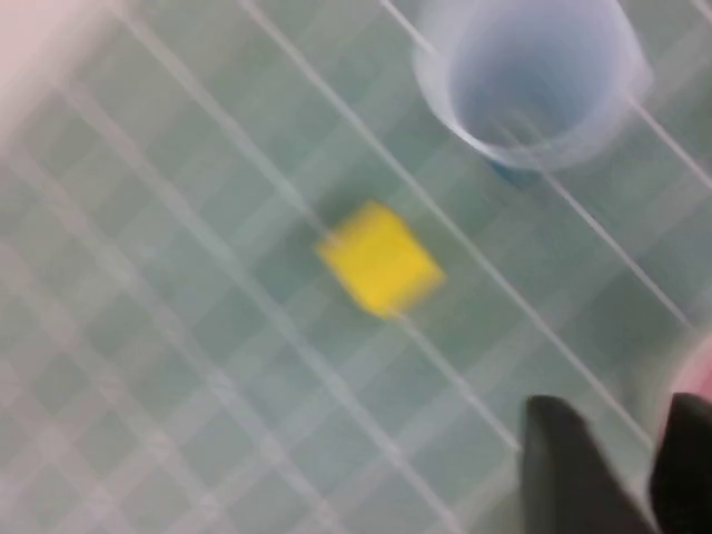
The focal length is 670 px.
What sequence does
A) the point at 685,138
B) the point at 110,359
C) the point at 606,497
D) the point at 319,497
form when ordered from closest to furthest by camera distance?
the point at 606,497 < the point at 685,138 < the point at 319,497 < the point at 110,359

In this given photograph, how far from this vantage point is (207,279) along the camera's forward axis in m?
0.40

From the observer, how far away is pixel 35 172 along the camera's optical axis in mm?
422

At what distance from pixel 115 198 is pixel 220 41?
11.3cm

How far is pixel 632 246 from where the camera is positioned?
34.9 cm

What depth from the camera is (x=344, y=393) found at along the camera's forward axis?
14.88 inches

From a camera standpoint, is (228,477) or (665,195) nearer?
(665,195)

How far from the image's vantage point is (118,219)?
411 mm

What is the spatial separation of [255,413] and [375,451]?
7.2cm

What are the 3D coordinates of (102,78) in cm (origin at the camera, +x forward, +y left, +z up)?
(41.3, 15.4, 11.8)

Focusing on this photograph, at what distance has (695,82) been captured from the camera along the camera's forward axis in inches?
13.63

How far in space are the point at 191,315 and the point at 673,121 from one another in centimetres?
28.2

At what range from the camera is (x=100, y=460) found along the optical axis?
408 mm

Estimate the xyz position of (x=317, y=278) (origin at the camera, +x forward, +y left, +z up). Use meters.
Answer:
(0.384, 0.023, -0.003)

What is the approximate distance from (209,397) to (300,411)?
0.06 metres

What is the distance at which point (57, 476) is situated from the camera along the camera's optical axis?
41.3 cm

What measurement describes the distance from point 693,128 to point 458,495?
0.735 ft

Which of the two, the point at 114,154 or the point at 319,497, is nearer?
the point at 319,497

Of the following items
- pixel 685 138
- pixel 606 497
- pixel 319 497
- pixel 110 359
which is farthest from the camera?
pixel 110 359

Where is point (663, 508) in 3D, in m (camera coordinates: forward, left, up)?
(0.114, -0.051, -0.039)

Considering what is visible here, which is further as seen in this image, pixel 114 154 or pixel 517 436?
pixel 114 154

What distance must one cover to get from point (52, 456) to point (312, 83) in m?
0.27

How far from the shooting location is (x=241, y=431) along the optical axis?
15.34 inches
